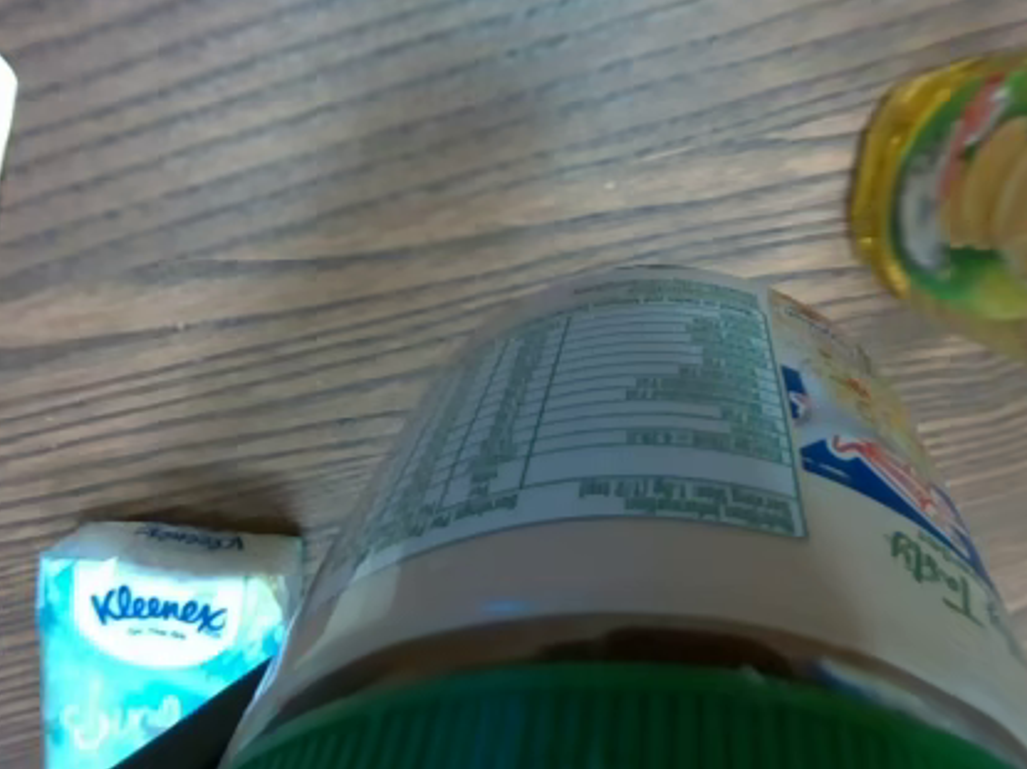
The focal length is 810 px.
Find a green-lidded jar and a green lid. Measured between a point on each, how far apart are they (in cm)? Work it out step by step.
Green-lidded jar: at (652, 621), depth: about 5.1 cm
Green lid: at (548, 747), depth: about 4.5 cm
Difference across the image: about 0.8 cm
Depth difference = 5.1 - 4.5 = 0.6 cm
Straight-line distance = sqrt(difference across the image^2 + depth difference^2) = sqrt(0.8^2 + 0.6^2) = 1.0 cm
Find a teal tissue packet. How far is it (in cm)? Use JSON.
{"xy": [164, 599], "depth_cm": 18.3}
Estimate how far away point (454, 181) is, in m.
0.19
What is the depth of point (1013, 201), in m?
0.15
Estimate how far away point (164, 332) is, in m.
0.19
